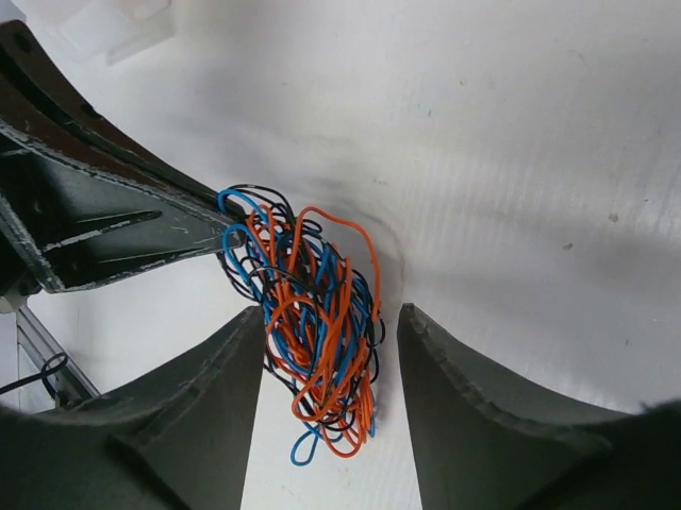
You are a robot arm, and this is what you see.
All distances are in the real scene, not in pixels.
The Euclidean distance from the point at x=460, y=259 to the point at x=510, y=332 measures 3 centimetres.
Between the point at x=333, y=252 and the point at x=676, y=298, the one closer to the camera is the point at x=676, y=298.
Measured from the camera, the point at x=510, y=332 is 18 centimetres away.
